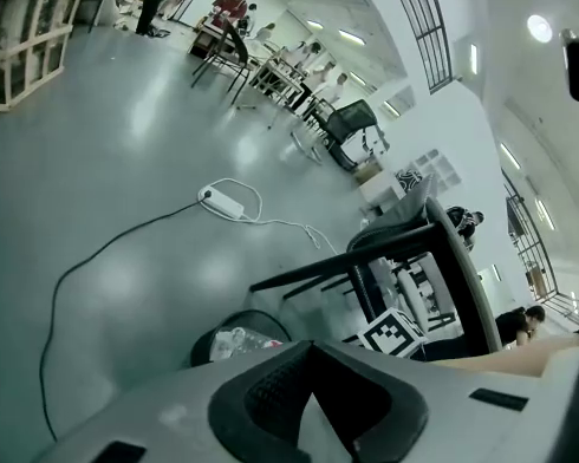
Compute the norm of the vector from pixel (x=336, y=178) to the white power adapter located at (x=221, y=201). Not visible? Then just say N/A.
about 7.2 ft

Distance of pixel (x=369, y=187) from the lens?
about 11.6 ft

